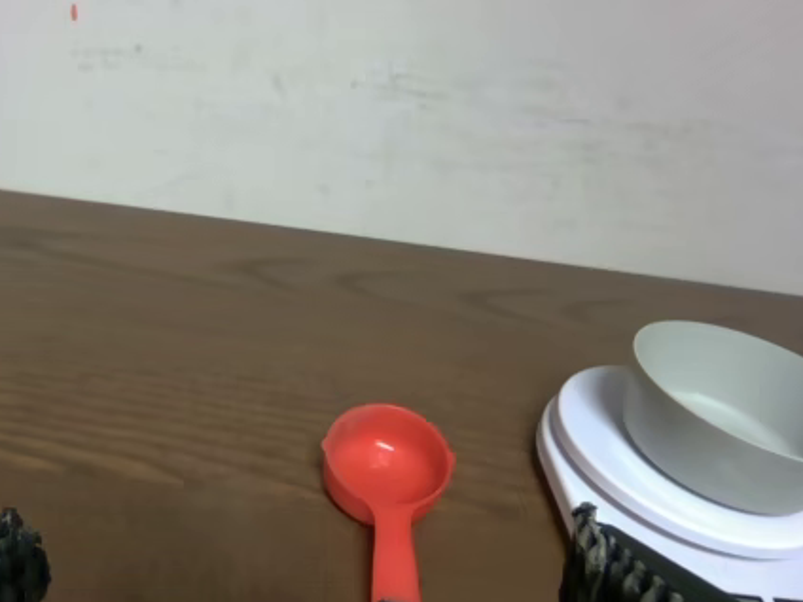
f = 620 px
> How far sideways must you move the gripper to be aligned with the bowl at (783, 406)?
About 26.6 cm right, I think.
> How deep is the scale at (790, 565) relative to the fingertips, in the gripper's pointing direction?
14.3 cm or so.
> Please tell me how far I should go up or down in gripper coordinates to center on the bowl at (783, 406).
You'd move 11.2 cm down.
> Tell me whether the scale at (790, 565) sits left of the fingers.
no
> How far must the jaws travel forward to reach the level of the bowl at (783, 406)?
Still 22.1 cm.
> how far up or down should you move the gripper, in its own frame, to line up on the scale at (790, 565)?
It's 15.2 cm down in the gripper's frame.
